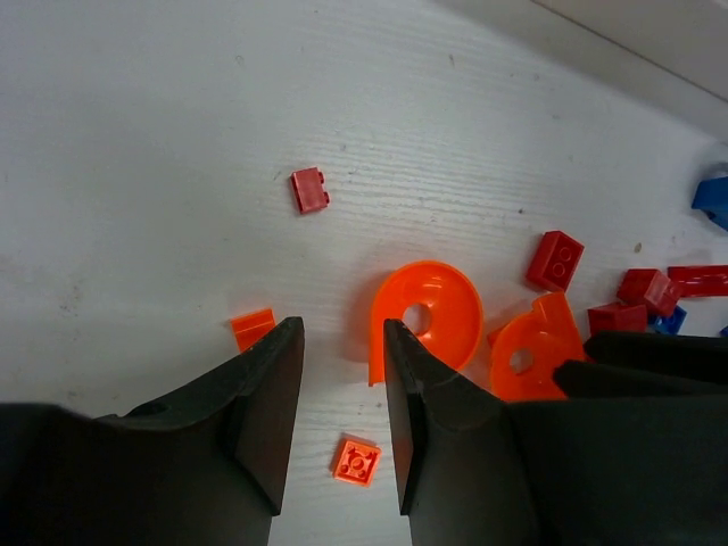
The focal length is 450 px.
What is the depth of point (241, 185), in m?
0.168
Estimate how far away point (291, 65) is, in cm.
17.2
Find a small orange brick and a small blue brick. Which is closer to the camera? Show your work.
Small orange brick: at (357, 461), depth ≈ 18.1 cm
Small blue brick: at (663, 324), depth ≈ 21.8 cm
Compare the depths: 18.1 < 21.8
Answer: small orange brick
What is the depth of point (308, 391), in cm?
17.7
